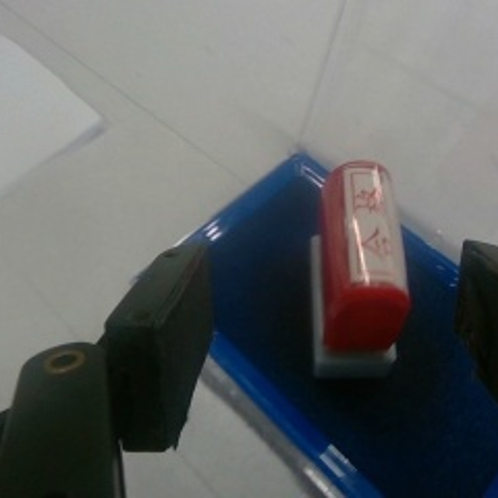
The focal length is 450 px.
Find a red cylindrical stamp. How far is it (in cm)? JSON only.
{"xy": [366, 295], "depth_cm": 11.7}
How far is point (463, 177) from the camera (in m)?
0.202
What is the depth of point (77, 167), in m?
0.206
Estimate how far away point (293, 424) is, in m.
0.135
